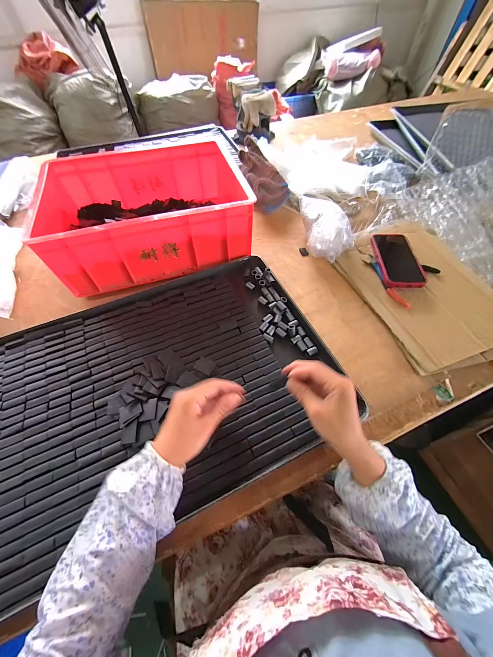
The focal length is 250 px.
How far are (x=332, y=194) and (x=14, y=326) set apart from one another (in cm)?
84.5

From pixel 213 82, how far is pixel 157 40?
56.1 cm

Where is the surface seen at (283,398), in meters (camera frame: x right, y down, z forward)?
(0.058, 0.109, 0.393)

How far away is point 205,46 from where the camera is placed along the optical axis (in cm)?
194.9

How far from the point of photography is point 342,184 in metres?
0.760

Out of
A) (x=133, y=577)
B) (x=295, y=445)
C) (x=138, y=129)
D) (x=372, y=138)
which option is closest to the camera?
(x=133, y=577)

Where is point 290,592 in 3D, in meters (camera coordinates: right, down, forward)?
(0.041, 0.250, 0.237)

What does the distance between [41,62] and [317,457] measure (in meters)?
2.705

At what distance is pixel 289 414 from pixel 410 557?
0.211 meters

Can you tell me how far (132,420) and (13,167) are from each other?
905mm

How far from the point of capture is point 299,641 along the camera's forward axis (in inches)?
8.30

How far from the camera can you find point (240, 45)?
6.193 feet

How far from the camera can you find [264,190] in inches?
26.33

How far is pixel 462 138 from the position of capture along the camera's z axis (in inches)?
24.82

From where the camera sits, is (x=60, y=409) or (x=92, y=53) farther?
(x=92, y=53)

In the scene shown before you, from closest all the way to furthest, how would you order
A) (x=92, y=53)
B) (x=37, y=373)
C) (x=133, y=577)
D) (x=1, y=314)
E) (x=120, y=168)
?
(x=133, y=577)
(x=37, y=373)
(x=1, y=314)
(x=120, y=168)
(x=92, y=53)

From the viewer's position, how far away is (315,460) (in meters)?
0.382

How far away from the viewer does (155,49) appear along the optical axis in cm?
193.8

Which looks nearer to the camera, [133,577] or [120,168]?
[133,577]

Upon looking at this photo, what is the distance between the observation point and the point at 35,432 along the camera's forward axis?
37.3 cm

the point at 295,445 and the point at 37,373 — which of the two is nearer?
the point at 295,445

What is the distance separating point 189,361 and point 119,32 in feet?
8.994

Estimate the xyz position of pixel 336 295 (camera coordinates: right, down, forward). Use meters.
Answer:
(0.191, -0.071, 0.532)
